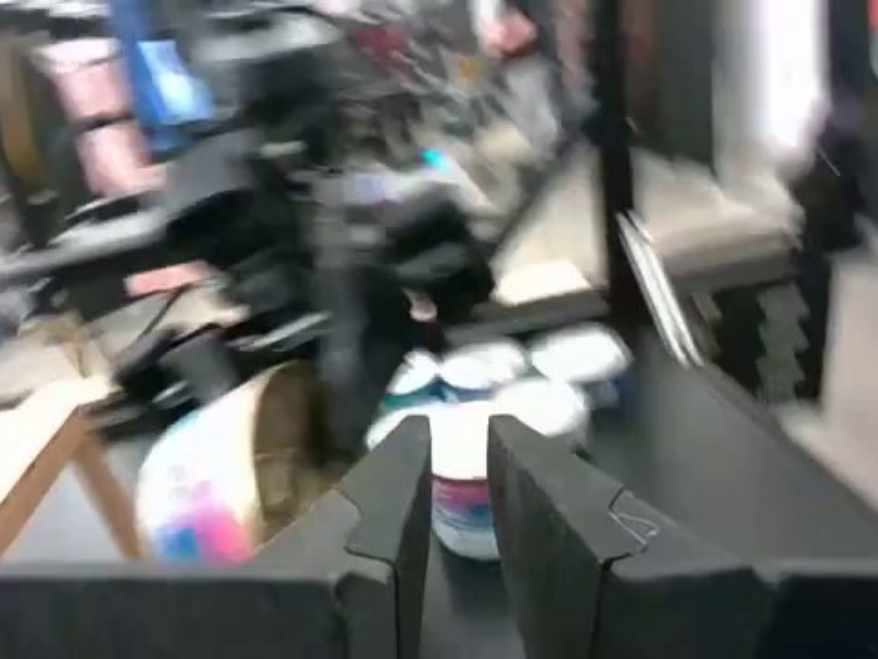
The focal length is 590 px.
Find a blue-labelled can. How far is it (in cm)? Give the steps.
Location: (580, 356)
Edge pixels: (550, 334), (630, 388)
Span in pixels = √((630 - 550)² + (388 - 334)²) = 97 px
Real span ≈ 8.9 cm
Depth = focal length · real span / span in pixels = 590 · 8.9 / 97 = 54.1 cm
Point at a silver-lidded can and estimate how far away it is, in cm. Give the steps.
Location: (487, 365)
Edge pixels: (441, 379), (527, 362)
Span in pixels = √((527 - 441)² + (379 - 362)²) = 88 px
Real span ≈ 8.0 cm
Depth = focal length · real span / span in pixels = 590 · 8.0 / 88 = 53.6 cm
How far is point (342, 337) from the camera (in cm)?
23.3
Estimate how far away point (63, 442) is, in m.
0.321
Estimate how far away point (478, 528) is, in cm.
37.6
